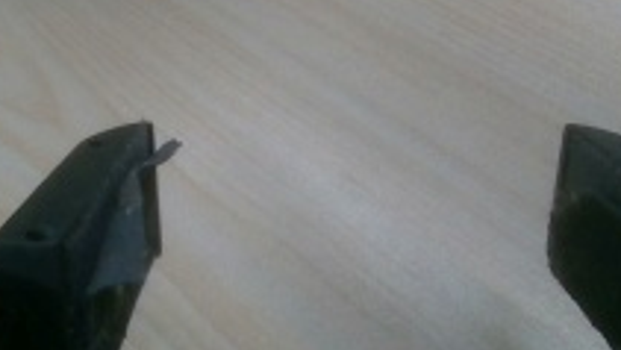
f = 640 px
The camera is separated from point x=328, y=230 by 0.15 m.
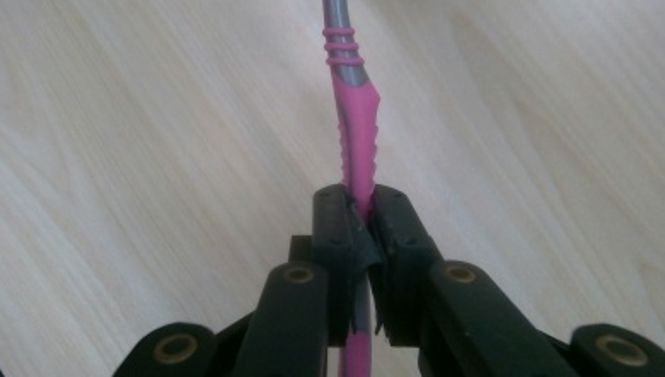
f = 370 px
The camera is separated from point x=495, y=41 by 0.18 m.
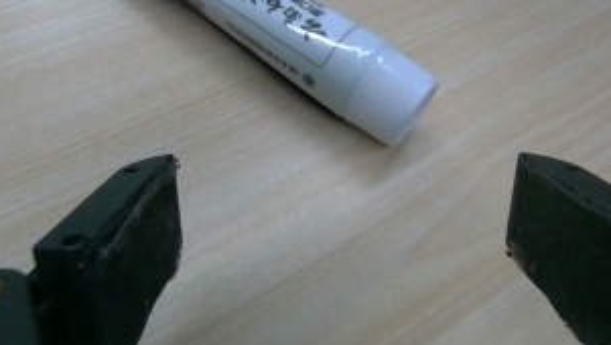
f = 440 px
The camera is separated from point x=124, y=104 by 0.15 m.
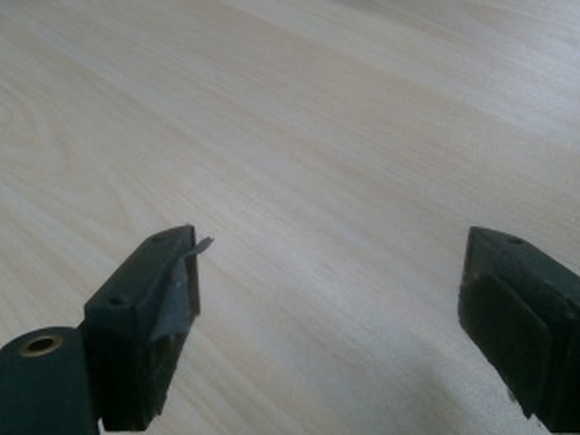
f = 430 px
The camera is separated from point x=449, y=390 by 0.12 m.
